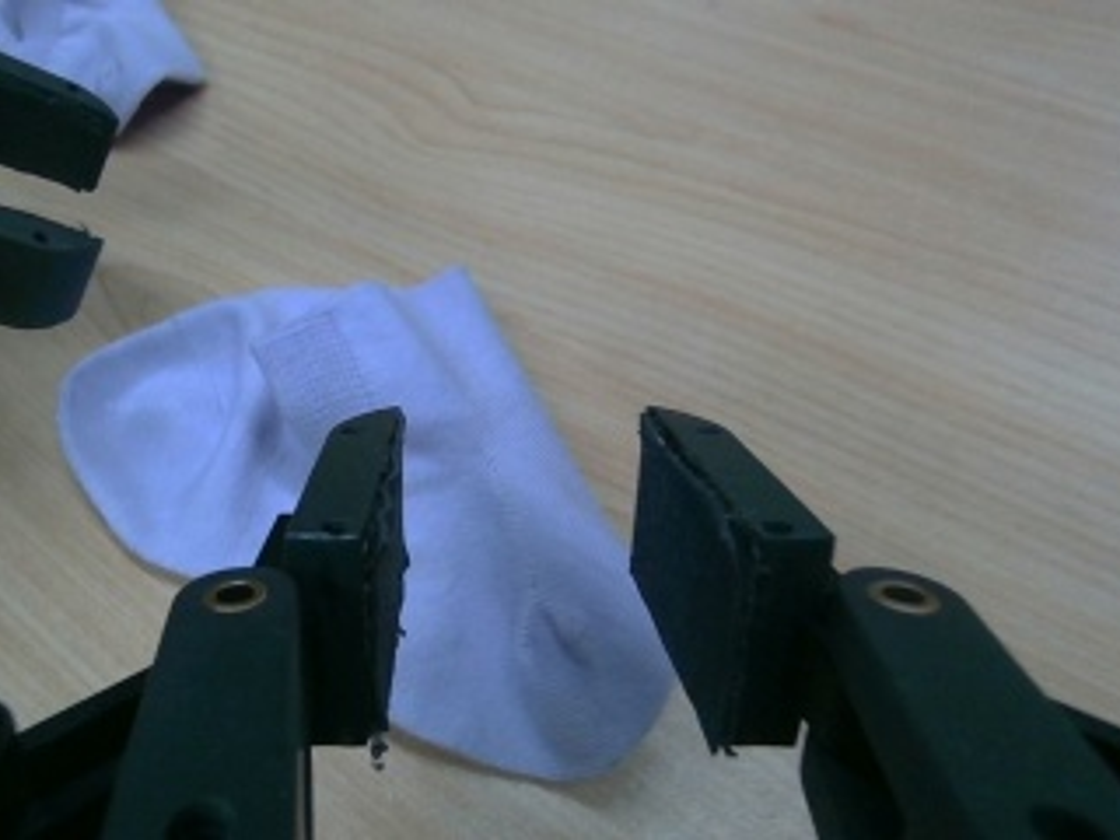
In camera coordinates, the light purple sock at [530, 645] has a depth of 12.4 centimetres.
